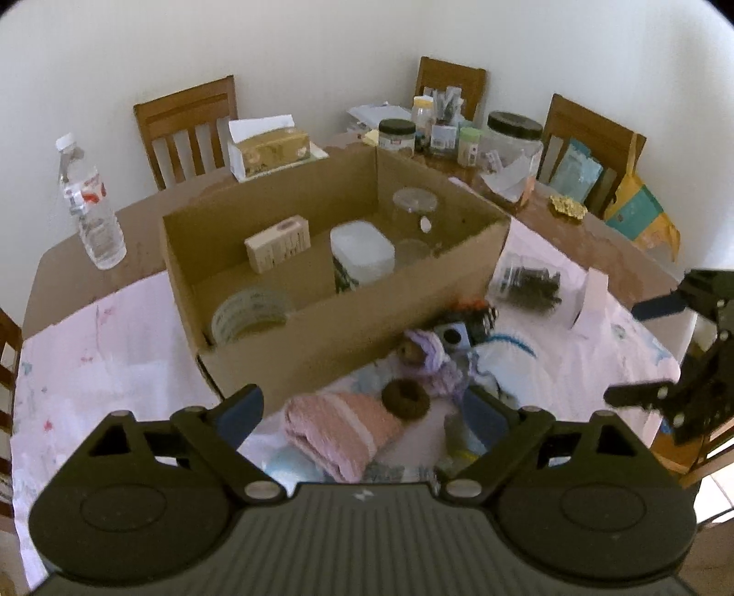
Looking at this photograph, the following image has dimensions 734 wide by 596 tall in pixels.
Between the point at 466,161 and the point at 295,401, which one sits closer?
the point at 295,401

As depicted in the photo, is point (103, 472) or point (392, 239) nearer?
point (103, 472)

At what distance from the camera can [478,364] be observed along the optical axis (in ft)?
0.889

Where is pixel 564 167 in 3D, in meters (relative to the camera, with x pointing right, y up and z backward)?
(0.637, 0.448, -0.878)

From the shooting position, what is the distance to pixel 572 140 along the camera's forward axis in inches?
33.33

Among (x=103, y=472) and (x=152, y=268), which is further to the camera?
(x=152, y=268)

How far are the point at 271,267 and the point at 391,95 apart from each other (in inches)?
55.88

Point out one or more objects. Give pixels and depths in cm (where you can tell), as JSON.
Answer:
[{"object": "pink cloth", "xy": [341, 428], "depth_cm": 21.0}, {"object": "clear jar", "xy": [412, 204]}, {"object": "small carton", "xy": [278, 242], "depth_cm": 38.6}, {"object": "white lidded tub", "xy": [362, 252], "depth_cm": 29.5}, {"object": "brown ring", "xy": [406, 394]}, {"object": "tape roll", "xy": [249, 314], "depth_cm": 32.5}]

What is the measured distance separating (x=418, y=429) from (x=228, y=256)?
293 millimetres

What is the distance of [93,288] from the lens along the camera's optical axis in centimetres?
39.1

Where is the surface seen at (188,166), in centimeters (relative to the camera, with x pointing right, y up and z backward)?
(-67.1, 54.6, -110.9)

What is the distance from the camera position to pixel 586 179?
0.802 metres

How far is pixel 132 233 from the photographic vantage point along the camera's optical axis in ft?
1.593

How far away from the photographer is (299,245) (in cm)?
41.2

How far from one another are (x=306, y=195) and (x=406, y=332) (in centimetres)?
22.2

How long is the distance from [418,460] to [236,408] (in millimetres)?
183

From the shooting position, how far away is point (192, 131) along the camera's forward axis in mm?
1027

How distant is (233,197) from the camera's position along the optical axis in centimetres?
34.9
